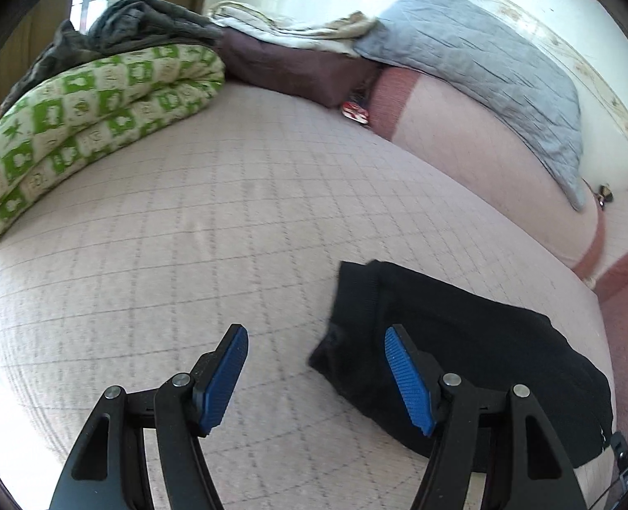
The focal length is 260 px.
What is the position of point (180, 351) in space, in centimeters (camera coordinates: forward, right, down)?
(15.4, -9.5, 6.8)

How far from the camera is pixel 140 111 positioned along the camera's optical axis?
0.274 metres

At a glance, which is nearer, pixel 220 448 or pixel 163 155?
pixel 220 448

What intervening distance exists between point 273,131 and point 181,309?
1.097ft

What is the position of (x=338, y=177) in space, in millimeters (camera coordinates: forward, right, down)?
(344, 34, -109)

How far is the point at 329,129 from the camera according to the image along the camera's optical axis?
449 mm

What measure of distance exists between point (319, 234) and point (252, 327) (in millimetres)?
121

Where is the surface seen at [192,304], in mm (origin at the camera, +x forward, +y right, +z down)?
(180, -94, 38)

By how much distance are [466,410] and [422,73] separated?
596 mm

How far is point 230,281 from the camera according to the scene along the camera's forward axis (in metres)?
0.202

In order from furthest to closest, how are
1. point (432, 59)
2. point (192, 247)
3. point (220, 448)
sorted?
point (432, 59) > point (192, 247) > point (220, 448)

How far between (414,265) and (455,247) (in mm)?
97

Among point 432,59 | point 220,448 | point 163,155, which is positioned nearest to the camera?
point 220,448

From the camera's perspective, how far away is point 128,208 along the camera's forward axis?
22.0 centimetres

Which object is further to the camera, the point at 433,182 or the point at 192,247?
the point at 433,182

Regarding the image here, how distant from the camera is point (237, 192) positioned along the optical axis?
0.897 ft

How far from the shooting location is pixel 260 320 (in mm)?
188

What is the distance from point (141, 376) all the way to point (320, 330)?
14.2cm

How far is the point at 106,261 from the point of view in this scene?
177 mm

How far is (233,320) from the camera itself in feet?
0.597

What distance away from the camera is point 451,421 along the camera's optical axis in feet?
0.167

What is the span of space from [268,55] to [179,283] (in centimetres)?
47.8

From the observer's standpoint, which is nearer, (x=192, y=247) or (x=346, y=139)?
(x=192, y=247)
